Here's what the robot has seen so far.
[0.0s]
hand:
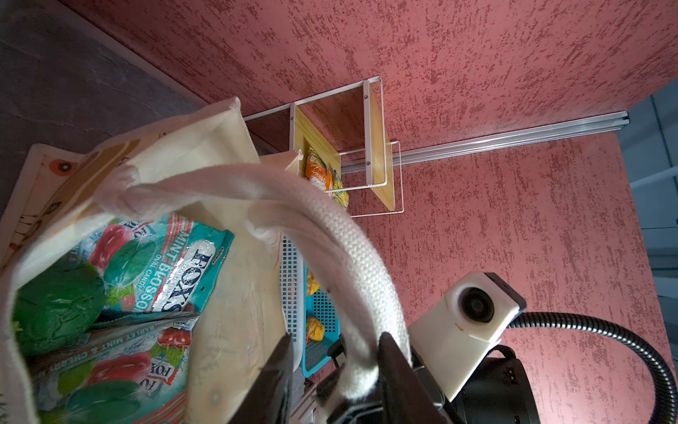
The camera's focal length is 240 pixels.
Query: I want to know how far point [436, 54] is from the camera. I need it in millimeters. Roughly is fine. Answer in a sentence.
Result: I'd say 415 millimeters.
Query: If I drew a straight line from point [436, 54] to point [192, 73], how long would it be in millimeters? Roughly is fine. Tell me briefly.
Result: Roughly 450 millimeters.
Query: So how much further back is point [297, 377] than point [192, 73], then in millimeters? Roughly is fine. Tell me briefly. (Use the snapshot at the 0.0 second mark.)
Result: Estimated 101 millimeters.
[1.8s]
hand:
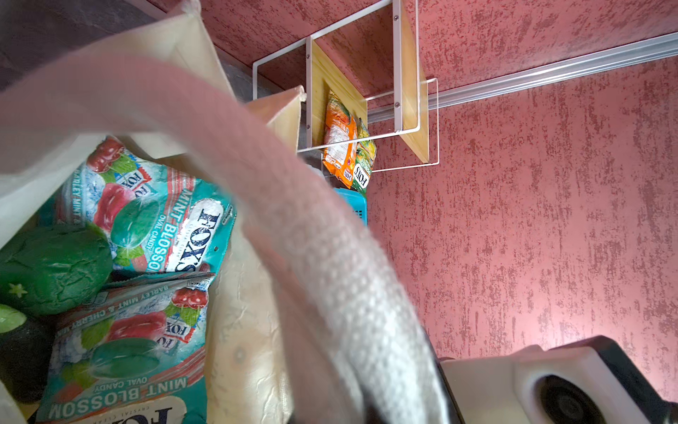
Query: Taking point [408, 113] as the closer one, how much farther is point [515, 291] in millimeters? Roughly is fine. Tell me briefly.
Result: Looks like 256 millimeters.
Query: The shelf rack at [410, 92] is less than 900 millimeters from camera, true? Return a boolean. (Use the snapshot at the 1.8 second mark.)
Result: true
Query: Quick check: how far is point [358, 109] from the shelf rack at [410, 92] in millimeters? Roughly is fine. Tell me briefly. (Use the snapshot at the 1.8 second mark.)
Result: Roughly 272 millimeters in a straight line.
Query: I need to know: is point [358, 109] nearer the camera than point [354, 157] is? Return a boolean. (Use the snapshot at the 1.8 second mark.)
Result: false
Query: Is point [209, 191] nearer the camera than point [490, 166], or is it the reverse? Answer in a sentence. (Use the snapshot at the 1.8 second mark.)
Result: I'd say point [209, 191].
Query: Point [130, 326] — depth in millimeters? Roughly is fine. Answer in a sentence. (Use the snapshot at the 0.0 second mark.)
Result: Its depth is about 236 millimeters.
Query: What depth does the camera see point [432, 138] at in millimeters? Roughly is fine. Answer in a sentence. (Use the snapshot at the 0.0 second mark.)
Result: Its depth is about 742 millimeters.
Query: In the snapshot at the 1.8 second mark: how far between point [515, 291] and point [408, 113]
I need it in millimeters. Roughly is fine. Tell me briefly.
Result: approx 574 millimeters
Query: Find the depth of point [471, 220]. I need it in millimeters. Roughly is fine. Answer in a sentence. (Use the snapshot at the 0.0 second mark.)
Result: The depth is 751 millimeters.
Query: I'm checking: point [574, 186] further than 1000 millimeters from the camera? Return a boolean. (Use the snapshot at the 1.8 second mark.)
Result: false
